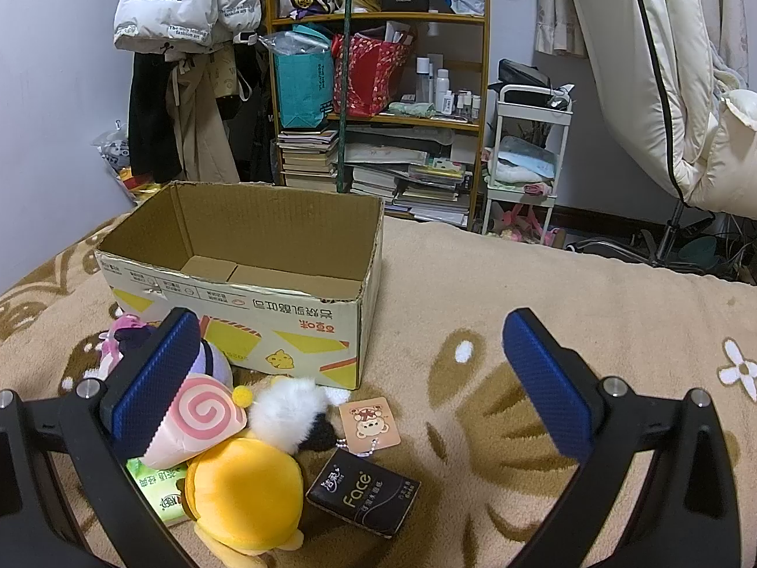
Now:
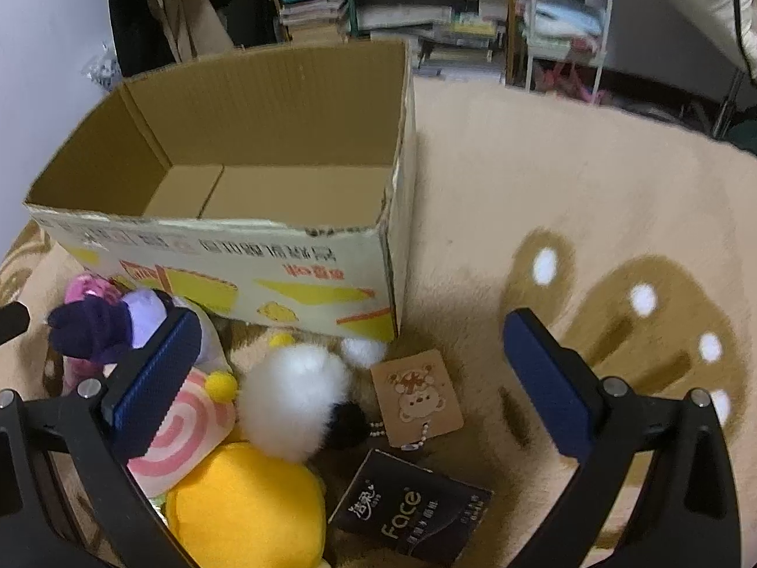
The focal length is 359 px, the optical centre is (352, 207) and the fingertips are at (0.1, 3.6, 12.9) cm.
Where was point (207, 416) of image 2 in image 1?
[230, 412]
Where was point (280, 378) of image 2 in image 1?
[281, 393]
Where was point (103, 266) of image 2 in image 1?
[148, 313]
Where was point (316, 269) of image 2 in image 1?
[318, 325]
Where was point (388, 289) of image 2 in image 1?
[356, 345]
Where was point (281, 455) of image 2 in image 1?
[276, 444]
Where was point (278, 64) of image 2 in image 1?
[296, 199]
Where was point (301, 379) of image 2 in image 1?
[297, 392]
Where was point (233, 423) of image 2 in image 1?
[245, 422]
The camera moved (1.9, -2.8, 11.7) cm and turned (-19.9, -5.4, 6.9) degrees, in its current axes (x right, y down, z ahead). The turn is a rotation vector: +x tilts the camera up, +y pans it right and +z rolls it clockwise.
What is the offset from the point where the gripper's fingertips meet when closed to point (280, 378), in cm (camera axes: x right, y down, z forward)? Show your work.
In image 1: (281, 393)
Lens distortion: too large to triangulate
Depth: about 14.8 cm
Right of the camera: about -3.3 cm
Down from the camera: about 7.8 cm
From the fingertips = (right, down, depth) - fingertips = (-3.3, 7.8, 14.8) - (0.1, 3.6, 12.9) = (-3.4, 4.2, 1.9) cm
Between the fingers? no
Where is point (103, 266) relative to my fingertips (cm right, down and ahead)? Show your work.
In image 1: (148, 313)
Lens distortion: too large to triangulate
Depth: about 20.6 cm
Right of the camera: about -17.5 cm
Down from the camera: about 4.2 cm
From the fingertips = (right, down, depth) - fingertips = (-17.5, 4.2, 20.6) - (0.1, 3.6, 12.9) = (-17.6, 0.6, 7.7) cm
Between the fingers? no
